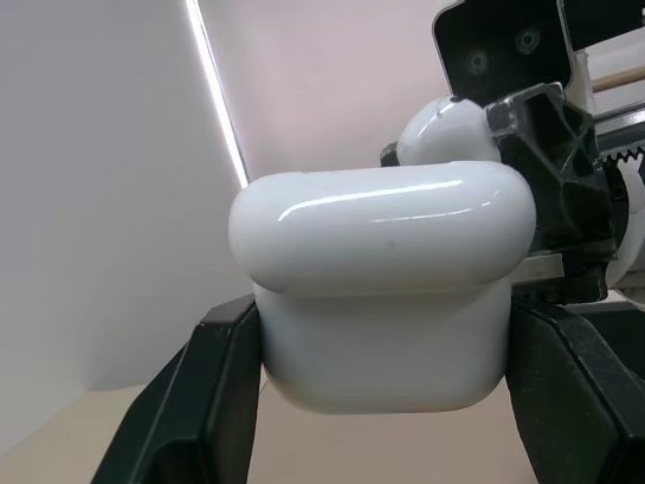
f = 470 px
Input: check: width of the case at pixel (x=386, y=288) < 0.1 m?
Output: Yes.
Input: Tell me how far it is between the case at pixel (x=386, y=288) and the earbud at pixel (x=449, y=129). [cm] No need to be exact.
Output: 5 cm.
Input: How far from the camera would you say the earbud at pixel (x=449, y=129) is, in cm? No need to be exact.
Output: 10 cm.
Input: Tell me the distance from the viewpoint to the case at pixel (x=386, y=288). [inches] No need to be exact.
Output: 3 in.
